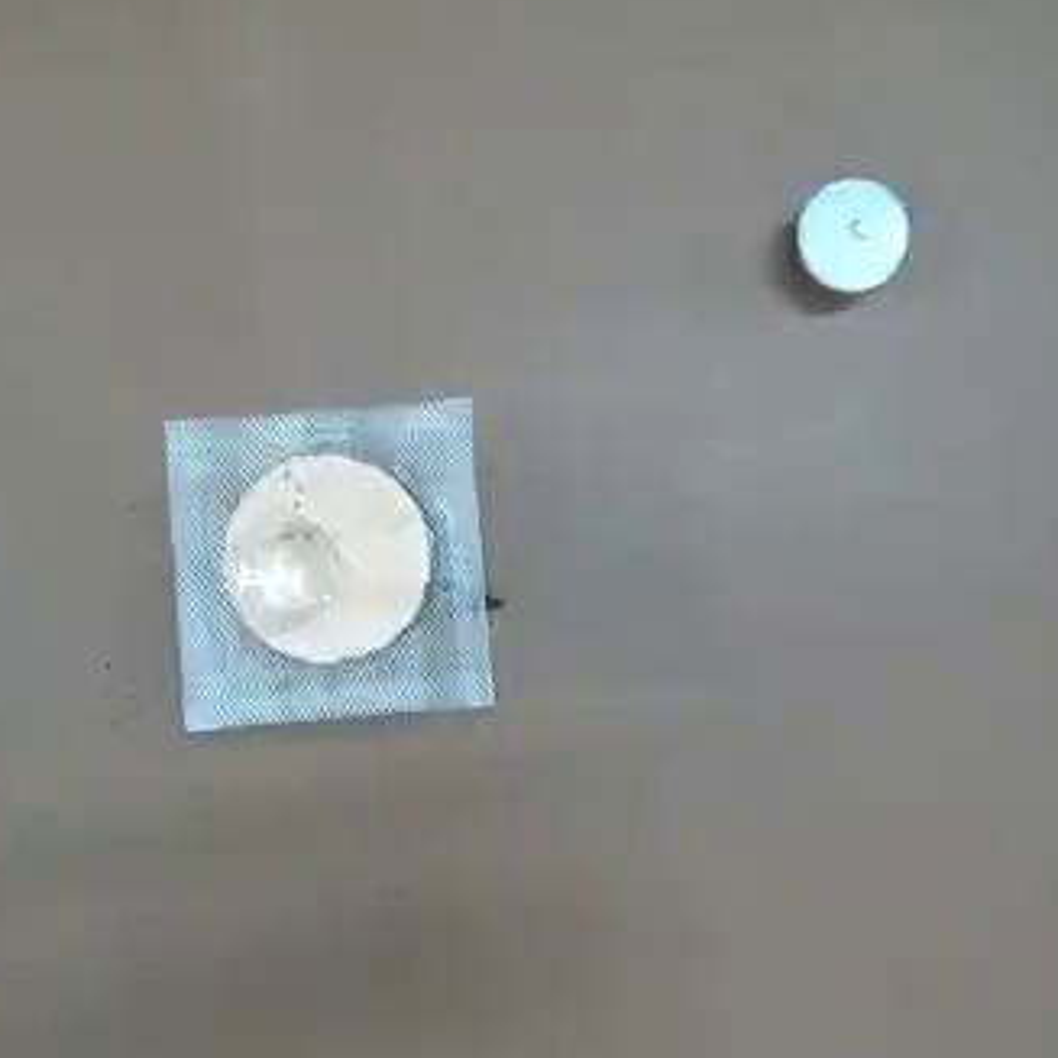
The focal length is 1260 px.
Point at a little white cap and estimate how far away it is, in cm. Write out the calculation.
Pixel: (852, 224)
Edges: (852, 179), (852, 292)
Size in the image = 292 - 179 = 113 px
Physical size: about 5.2 cm
Distance = focal length * physical size / size in the image = 1260 * 5.2 / 113 = 58.0 cm
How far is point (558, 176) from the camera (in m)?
0.621
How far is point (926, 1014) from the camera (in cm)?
64.2
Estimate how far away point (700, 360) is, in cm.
62.5
